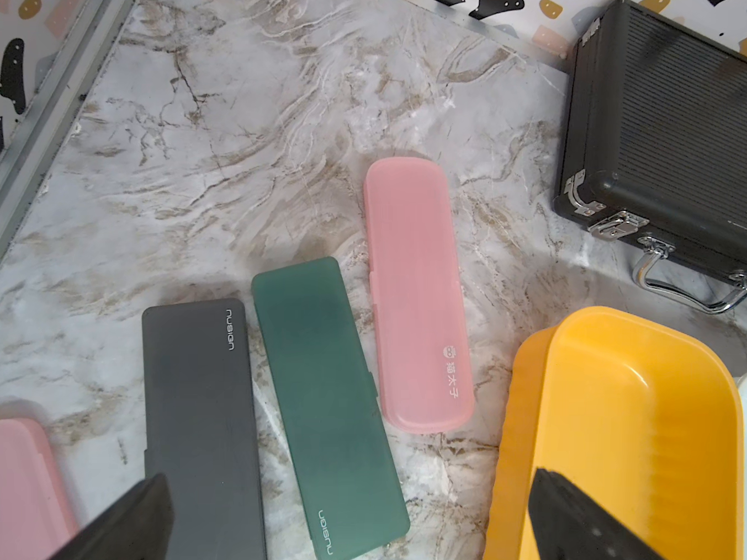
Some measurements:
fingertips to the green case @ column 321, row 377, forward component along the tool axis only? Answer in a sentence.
The forward offset of the green case @ column 321, row 377 from the gripper's fingertips along the approach axis is 15.2 centimetres.
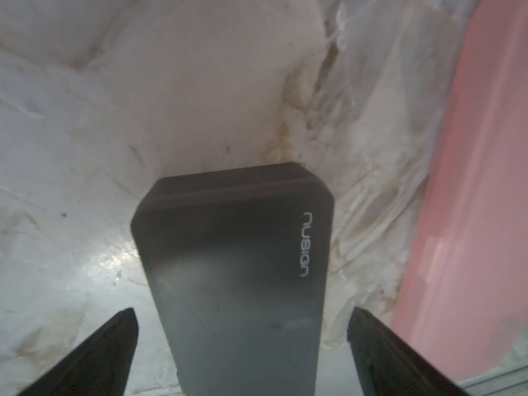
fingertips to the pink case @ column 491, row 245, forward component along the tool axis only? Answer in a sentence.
The forward offset of the pink case from the gripper's fingertips along the approach axis is 2.4 centimetres.
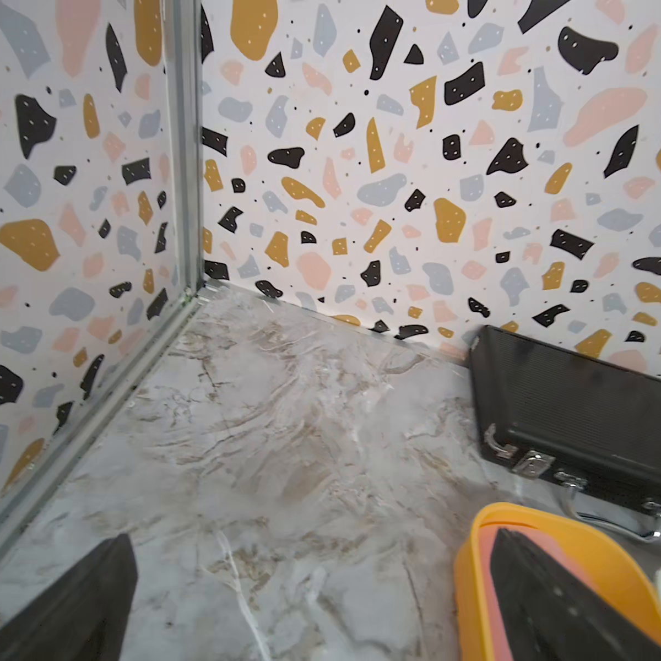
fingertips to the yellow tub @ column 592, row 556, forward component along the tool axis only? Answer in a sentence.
The forward offset of the yellow tub from the gripper's fingertips along the approach axis is 16.7 centimetres.
